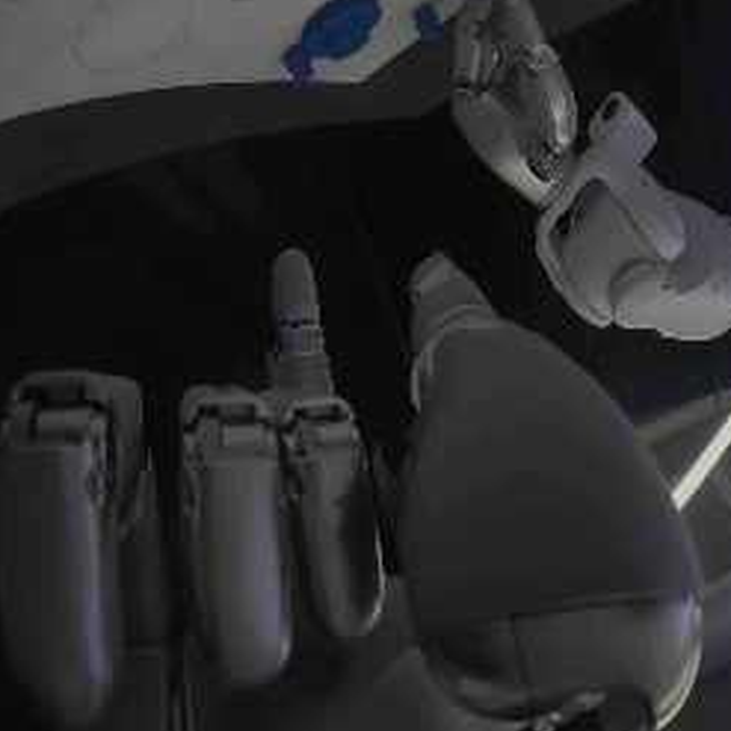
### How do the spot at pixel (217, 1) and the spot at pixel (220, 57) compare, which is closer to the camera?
The spot at pixel (217, 1).

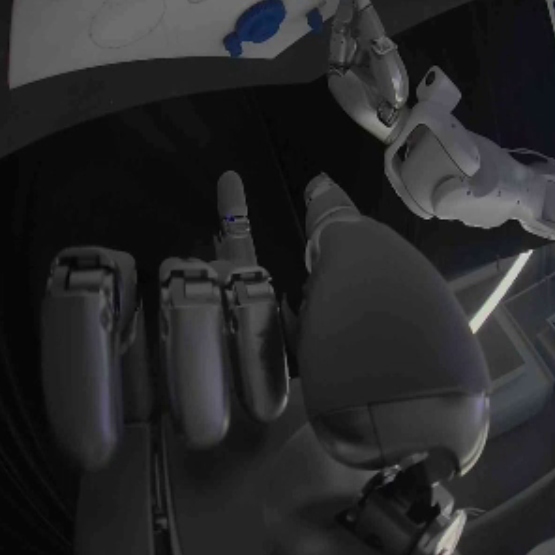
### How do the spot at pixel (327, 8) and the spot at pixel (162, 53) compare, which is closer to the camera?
The spot at pixel (162, 53).

